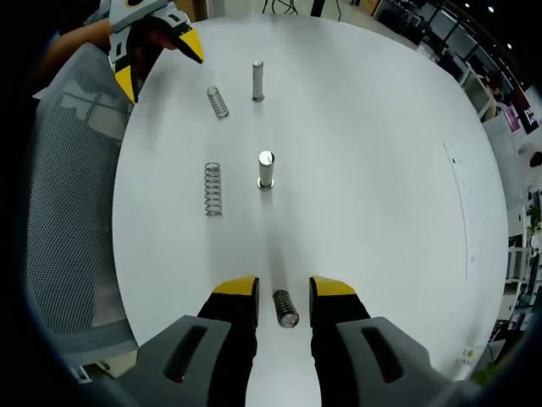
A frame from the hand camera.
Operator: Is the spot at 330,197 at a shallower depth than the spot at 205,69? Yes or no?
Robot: yes
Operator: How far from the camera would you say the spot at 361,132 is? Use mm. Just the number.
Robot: 208
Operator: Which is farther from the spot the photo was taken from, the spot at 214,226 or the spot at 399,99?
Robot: spot at 399,99
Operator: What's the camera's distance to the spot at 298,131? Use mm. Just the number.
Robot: 198
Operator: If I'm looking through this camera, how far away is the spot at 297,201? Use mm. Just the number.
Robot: 179
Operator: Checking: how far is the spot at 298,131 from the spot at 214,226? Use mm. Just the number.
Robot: 140
